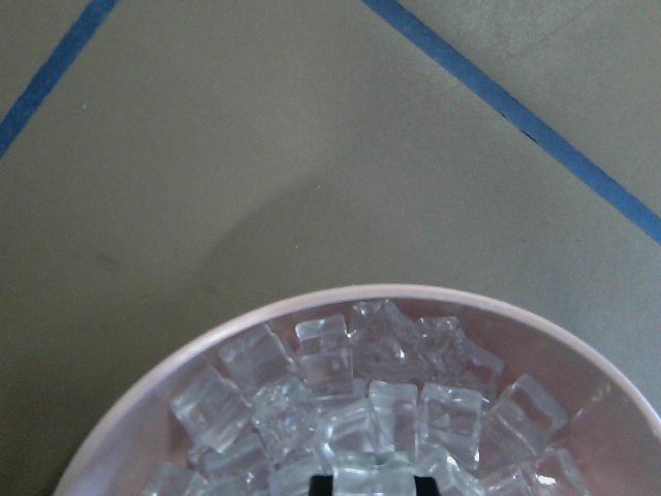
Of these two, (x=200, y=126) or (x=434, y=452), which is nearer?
(x=434, y=452)

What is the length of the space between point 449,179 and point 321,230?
0.217 ft

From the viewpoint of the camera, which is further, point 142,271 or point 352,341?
point 142,271

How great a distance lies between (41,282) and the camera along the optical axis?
0.723 ft

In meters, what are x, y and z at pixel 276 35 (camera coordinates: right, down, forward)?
(-0.025, -0.097, 0.219)

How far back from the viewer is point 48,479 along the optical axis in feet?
0.743

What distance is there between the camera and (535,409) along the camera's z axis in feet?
0.614

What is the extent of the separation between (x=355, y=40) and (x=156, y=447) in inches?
7.63

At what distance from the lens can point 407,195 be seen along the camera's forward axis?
0.228 m

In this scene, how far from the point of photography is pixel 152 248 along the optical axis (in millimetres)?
223

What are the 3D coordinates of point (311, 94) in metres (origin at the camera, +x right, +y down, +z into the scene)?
(-0.009, -0.071, 0.222)

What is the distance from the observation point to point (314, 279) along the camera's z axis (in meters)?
0.228

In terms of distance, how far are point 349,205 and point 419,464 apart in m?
0.115

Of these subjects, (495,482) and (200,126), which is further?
(200,126)

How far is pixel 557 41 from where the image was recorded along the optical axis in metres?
0.227

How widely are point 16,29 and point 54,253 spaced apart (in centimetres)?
10.1

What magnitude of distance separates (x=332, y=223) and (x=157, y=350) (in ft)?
0.335

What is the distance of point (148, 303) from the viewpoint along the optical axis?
22.4 centimetres

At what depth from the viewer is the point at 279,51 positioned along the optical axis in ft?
0.721

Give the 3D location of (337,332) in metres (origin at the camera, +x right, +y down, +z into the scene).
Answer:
(0.002, 0.033, 0.185)

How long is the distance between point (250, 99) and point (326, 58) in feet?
0.132
